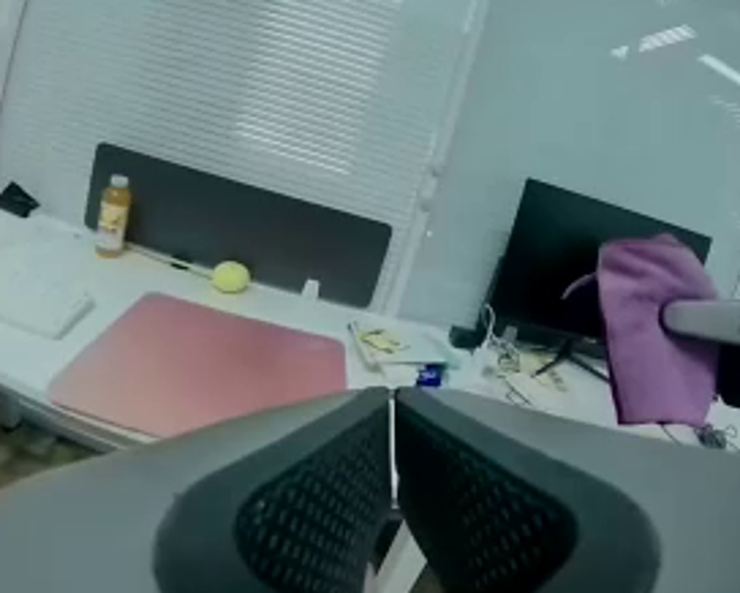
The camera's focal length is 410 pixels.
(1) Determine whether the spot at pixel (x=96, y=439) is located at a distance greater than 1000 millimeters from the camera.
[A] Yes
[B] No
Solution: B
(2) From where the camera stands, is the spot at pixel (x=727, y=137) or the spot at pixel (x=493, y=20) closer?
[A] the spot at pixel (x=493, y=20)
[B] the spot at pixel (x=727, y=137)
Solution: A
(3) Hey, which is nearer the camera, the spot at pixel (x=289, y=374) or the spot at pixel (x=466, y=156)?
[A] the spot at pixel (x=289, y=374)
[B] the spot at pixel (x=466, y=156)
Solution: A
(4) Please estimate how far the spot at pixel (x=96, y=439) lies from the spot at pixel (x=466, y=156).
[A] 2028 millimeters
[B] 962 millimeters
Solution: B
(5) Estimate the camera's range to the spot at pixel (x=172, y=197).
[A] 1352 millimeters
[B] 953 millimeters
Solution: B
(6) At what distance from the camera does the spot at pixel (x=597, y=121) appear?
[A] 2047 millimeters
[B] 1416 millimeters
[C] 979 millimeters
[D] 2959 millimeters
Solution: C
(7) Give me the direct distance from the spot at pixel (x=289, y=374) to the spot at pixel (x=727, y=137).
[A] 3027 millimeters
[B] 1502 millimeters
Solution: B
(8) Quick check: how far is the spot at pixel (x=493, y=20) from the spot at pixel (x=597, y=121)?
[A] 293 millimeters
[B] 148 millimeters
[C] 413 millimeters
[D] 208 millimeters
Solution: C
